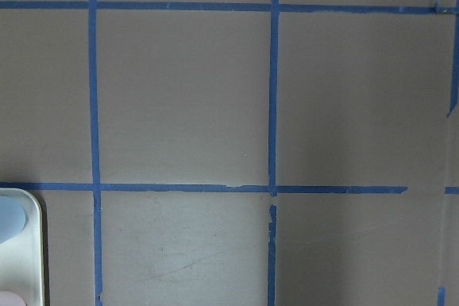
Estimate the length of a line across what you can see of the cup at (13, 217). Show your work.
Actual size ~ 4.9 cm
Edges: (13, 199), (13, 236)
Apparent size = 236 - 199 = 37 px
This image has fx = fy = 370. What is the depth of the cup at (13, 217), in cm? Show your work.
Depth = focal length * actual size / apparent size = 370 * 4.9 / 37 = 49.0 cm
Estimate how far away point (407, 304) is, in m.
0.53
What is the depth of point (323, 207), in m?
0.51
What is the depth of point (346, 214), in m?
0.51
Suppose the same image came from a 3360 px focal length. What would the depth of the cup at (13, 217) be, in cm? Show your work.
Depth = focal length * actual size / apparent size = 3360 * 4.9 / 37 = 445.0 cm
